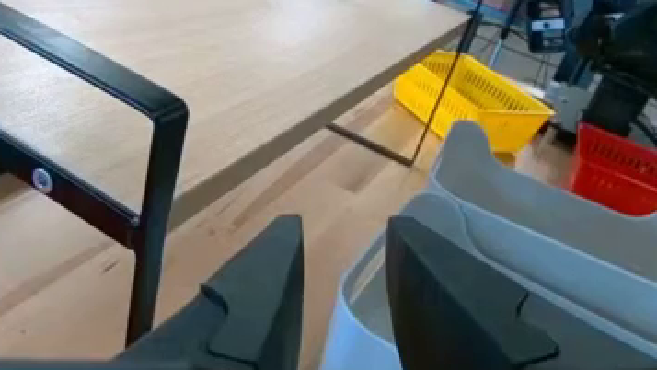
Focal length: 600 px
the point at (420, 72) depth = 66.3 centimetres
depth of the point at (455, 361) = 7.9 centimetres
depth to the point at (639, 313) = 35.4 centimetres
